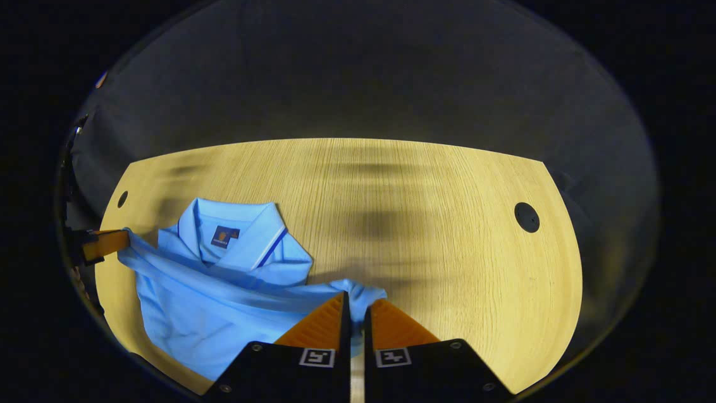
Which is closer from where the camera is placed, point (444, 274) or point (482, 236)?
point (444, 274)

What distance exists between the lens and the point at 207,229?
0.22 metres

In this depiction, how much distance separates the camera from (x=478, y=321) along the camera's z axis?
0.15 m

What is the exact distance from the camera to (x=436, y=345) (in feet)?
0.21

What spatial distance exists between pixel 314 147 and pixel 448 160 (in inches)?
8.41

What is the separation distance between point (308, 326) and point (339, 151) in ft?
0.87

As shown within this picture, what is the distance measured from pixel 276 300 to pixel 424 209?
0.662 feet

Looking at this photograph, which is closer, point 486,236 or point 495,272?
point 495,272

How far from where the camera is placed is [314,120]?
268 mm

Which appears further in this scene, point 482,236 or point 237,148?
point 237,148

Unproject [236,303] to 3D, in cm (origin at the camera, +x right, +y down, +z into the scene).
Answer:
(-12.3, 11.7, 15.3)

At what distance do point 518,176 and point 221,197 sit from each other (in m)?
0.49

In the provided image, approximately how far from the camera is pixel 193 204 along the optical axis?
22.6 cm

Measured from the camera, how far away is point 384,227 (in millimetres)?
225

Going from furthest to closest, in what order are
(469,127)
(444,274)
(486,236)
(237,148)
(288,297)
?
(237,148) → (469,127) → (486,236) → (444,274) → (288,297)

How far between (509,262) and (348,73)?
1.049ft

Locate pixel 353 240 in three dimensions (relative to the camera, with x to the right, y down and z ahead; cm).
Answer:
(-0.5, 4.7, 21.5)

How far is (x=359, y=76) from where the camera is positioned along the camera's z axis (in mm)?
191

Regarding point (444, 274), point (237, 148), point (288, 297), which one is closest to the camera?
point (288, 297)

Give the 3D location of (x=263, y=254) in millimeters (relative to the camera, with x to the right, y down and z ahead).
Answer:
(-101, 64, 194)

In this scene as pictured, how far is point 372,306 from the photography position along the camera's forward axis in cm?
11.8

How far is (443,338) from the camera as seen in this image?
0.14 metres

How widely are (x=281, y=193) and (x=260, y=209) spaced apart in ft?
0.13
